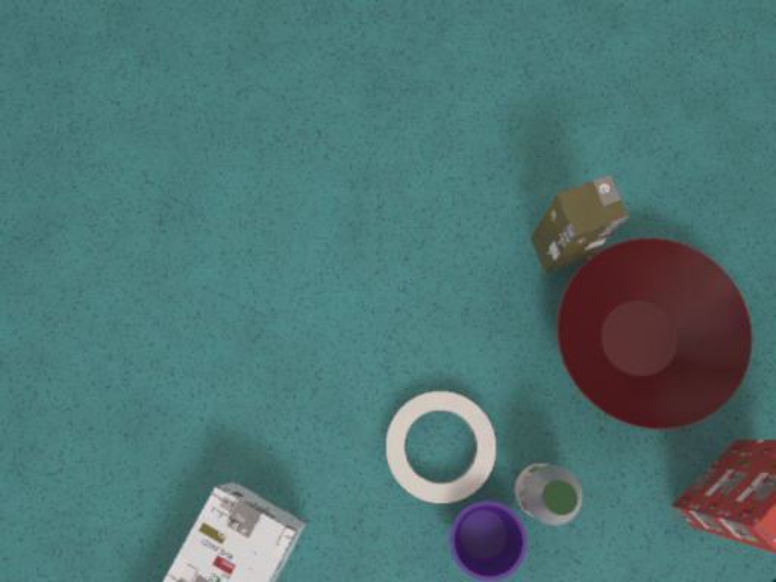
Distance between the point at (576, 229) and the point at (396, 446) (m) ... 0.290
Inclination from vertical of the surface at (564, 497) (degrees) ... 90
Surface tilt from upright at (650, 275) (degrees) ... 48
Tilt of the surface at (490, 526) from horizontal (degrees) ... 0
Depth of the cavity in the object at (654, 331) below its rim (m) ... 0.052
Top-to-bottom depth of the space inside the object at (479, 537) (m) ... 0.053
